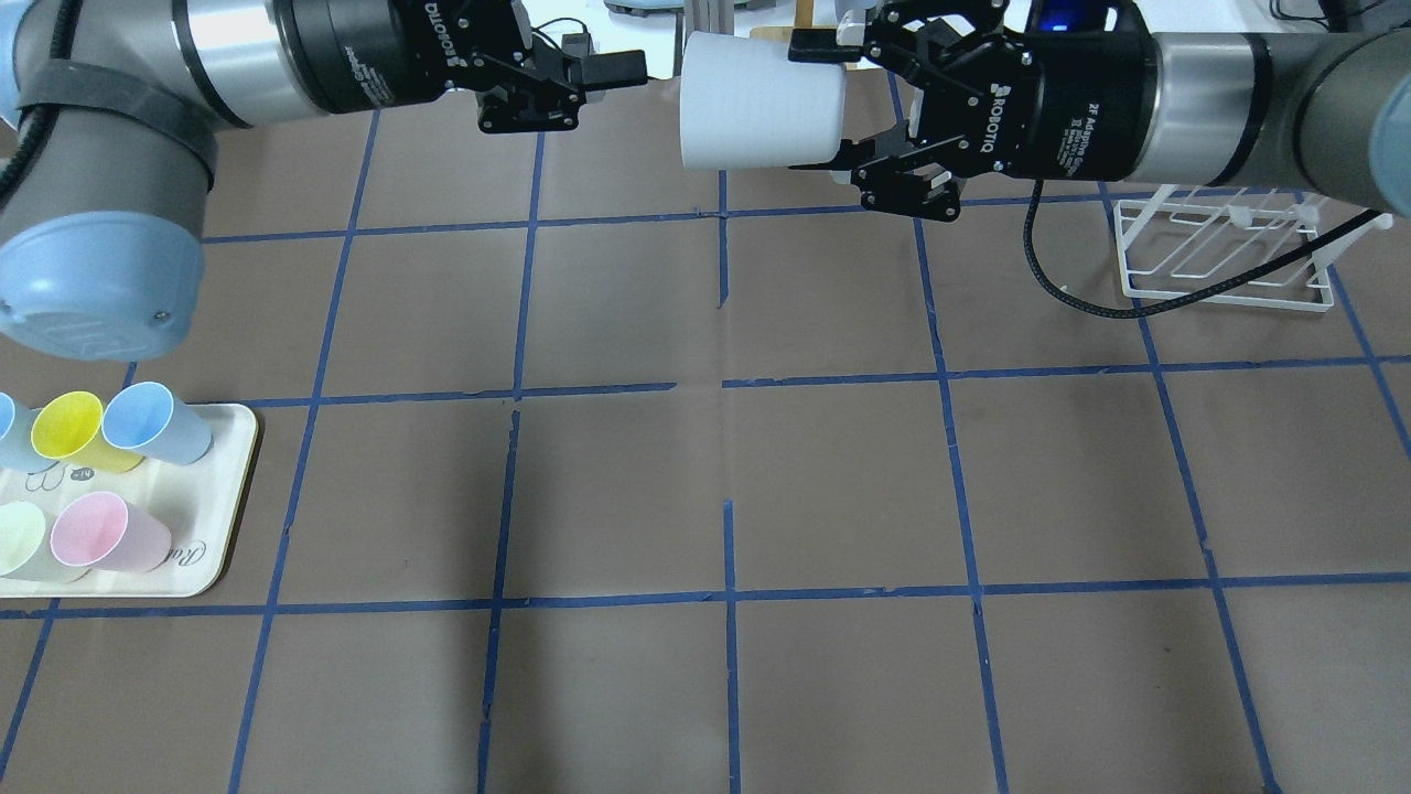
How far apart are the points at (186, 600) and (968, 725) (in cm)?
80.4
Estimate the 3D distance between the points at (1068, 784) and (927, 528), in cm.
25.8
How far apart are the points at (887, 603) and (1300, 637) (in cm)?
39.2
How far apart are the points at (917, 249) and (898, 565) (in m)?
0.39
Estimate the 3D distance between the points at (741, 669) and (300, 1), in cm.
64.1
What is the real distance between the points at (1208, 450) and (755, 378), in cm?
49.2
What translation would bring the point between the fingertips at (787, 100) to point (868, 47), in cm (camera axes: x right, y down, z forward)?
3.6, -1.0, -4.2
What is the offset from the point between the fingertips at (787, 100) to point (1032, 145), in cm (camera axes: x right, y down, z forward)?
12.0, 3.8, -4.0
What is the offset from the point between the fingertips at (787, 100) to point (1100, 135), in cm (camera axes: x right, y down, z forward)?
15.0, 3.5, -4.8
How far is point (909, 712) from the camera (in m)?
0.73
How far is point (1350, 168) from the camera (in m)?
0.32
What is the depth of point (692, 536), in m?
0.81
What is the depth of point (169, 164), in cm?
36.7
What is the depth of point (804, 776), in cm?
71.0
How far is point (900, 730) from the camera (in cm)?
72.2
